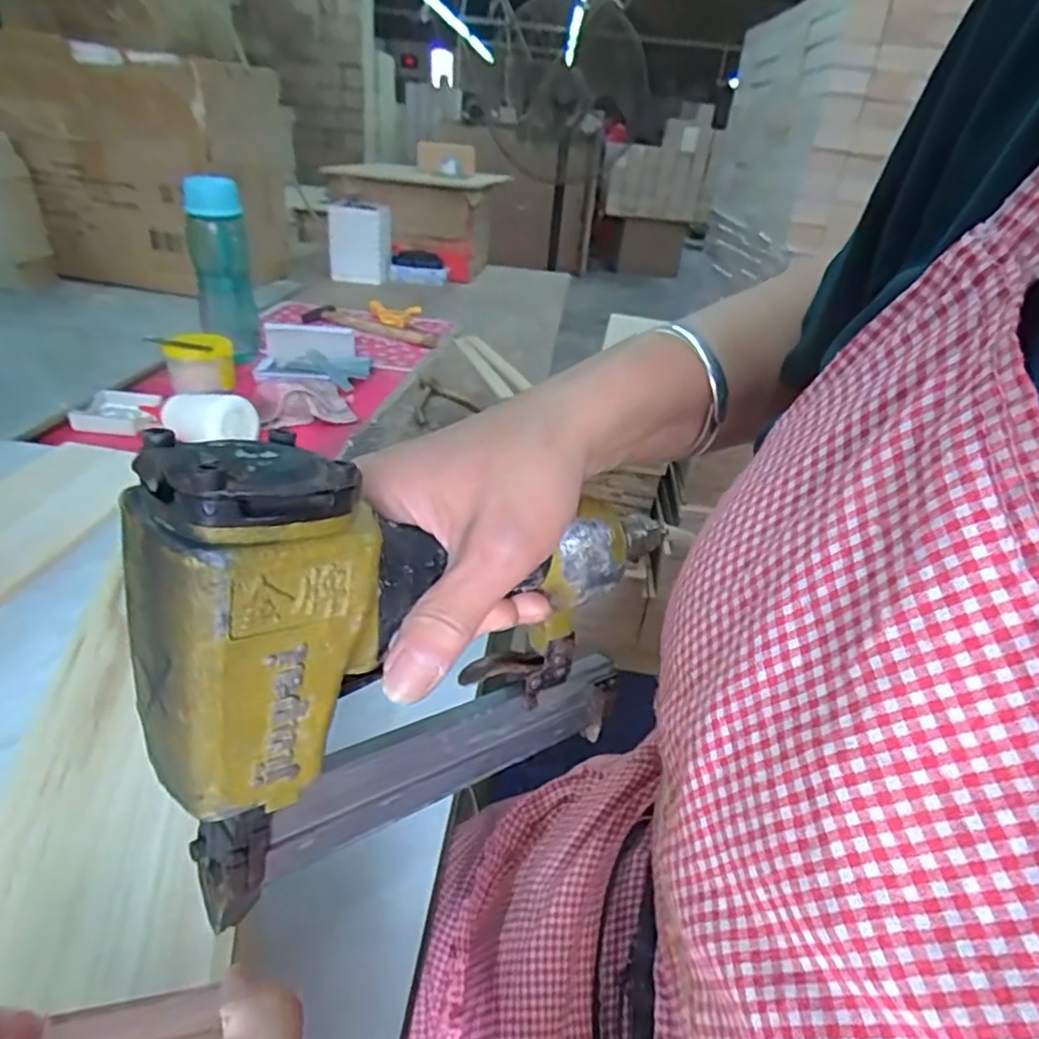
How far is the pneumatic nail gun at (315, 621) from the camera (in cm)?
25.0
